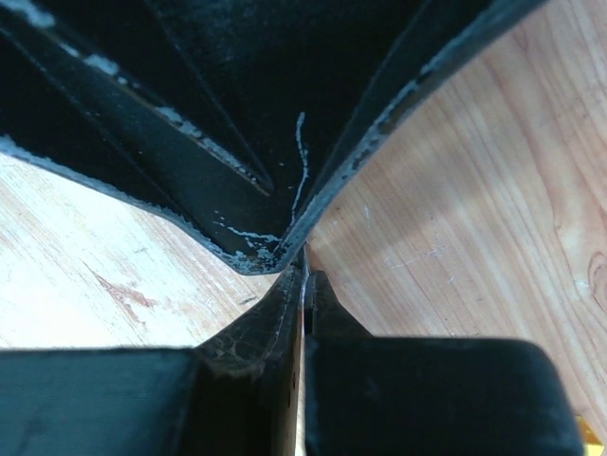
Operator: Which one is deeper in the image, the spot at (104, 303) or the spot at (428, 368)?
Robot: the spot at (104, 303)
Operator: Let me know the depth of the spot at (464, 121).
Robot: roughly 12.9 cm
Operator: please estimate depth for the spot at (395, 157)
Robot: roughly 13.4 cm
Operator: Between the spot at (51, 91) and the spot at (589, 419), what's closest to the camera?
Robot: the spot at (51, 91)
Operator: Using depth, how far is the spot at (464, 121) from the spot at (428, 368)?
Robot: roughly 11.5 cm
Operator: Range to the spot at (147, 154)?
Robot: roughly 7.2 cm
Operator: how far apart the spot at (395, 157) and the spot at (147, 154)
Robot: roughly 8.6 cm
